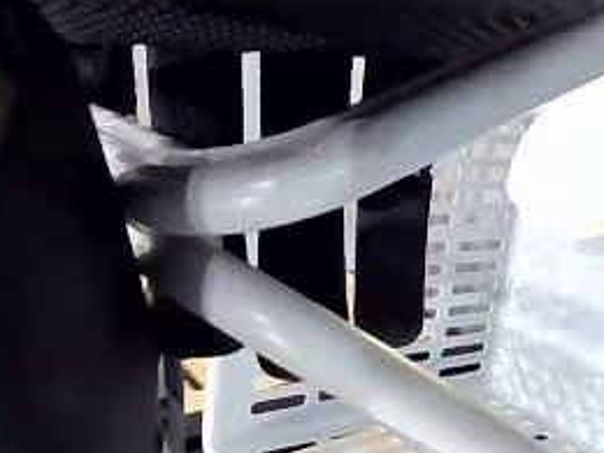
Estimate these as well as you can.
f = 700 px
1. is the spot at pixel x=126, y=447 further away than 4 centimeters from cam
yes
